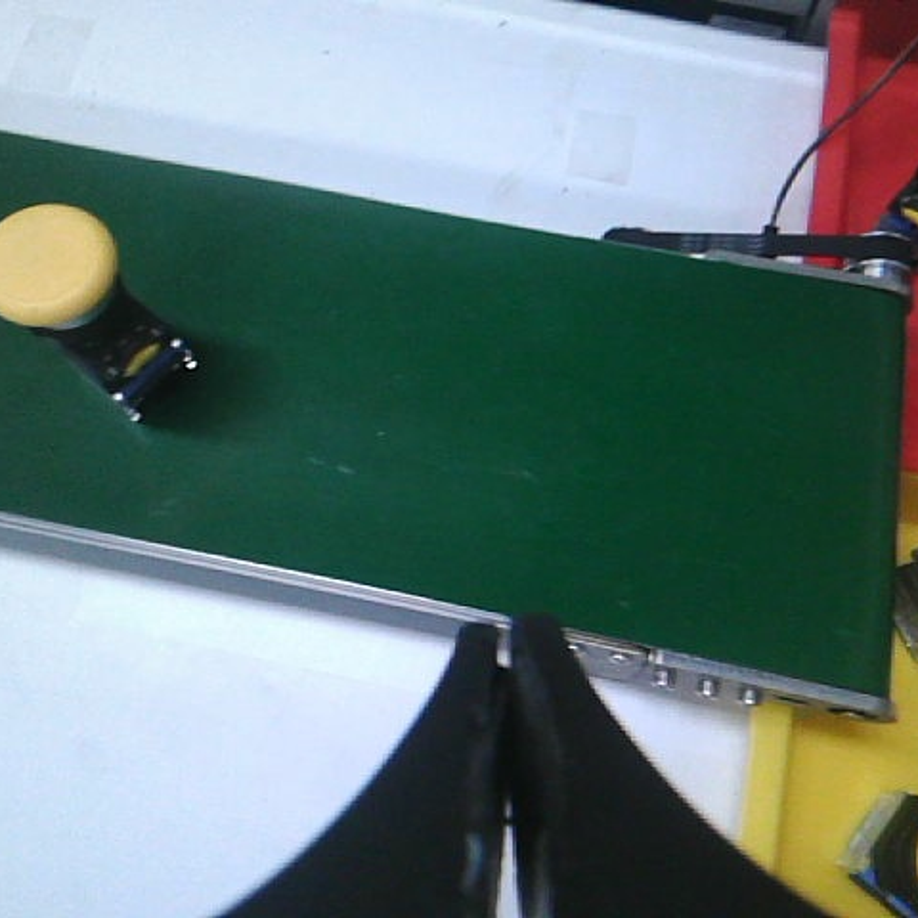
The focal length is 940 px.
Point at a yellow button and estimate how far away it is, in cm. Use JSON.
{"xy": [46, 262], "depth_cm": 26.9}
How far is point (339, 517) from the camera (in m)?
0.317
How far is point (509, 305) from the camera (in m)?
0.347
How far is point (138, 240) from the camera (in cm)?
35.3
